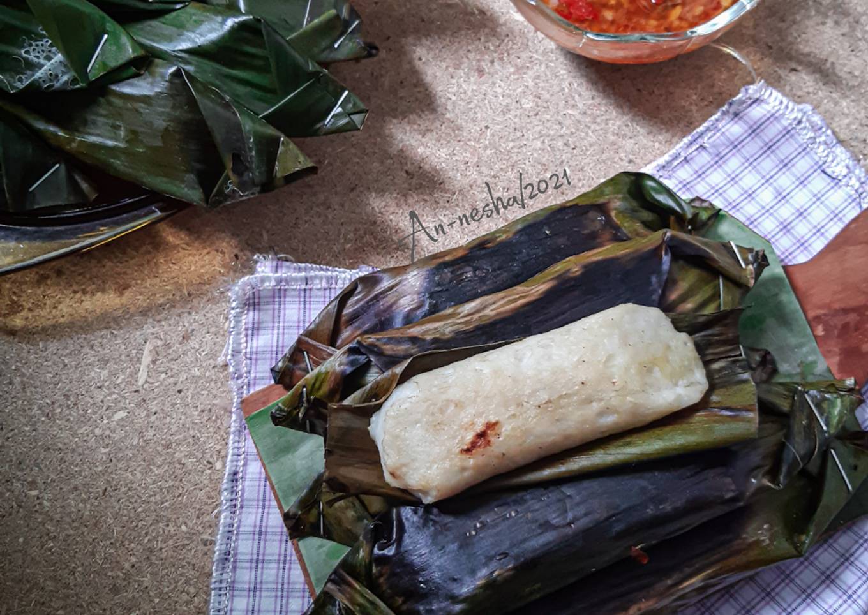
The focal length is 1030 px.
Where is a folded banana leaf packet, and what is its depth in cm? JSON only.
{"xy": [487, 263], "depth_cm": 34.8}
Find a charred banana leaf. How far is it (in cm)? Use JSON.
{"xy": [535, 309], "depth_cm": 33.1}
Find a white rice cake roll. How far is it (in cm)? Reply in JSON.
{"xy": [534, 400], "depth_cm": 30.4}
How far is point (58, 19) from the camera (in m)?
0.35
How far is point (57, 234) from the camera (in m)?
0.37
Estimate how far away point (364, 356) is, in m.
0.33
